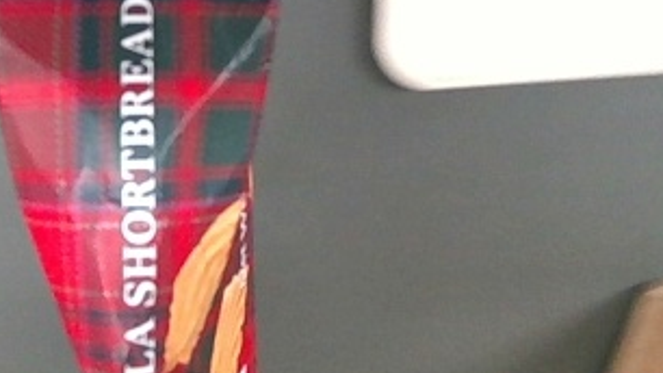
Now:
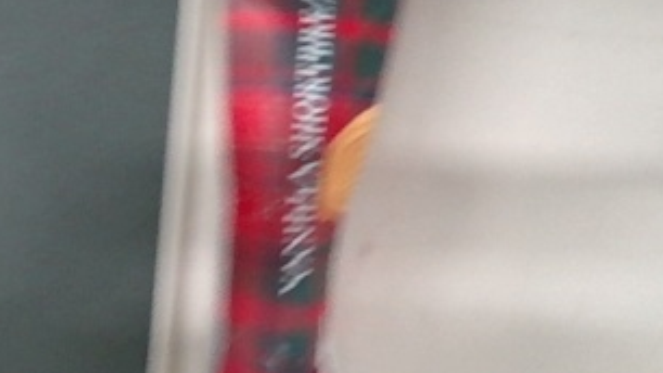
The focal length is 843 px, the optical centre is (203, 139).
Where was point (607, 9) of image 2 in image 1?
out of view
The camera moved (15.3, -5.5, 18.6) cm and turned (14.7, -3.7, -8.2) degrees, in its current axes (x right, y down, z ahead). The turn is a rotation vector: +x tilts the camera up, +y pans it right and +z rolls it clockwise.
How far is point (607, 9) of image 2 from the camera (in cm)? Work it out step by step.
Same point in image 1: out of view, so can't triangulate
Depth ≈ 26.8 cm
